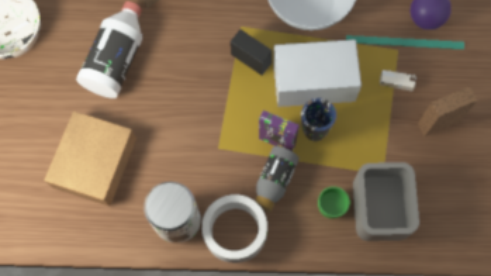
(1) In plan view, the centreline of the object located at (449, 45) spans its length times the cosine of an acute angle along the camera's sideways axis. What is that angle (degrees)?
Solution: 4°
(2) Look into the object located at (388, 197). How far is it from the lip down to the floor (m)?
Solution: 0.05 m
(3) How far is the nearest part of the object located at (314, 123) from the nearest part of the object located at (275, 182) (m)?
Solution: 0.04 m
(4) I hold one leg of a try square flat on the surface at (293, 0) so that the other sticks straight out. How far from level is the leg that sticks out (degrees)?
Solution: 89°
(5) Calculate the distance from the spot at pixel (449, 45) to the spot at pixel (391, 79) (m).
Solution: 0.12 m
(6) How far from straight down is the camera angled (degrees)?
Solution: 18°
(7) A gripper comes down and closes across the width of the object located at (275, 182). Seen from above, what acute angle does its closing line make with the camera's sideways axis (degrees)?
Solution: 26°
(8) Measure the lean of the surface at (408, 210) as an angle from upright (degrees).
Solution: 8°
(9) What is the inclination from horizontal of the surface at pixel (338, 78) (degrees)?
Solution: 0°
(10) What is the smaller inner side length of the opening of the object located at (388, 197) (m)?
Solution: 0.07 m
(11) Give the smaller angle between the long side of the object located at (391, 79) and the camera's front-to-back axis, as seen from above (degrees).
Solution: 76°
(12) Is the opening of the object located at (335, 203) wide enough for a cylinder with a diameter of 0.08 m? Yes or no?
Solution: no
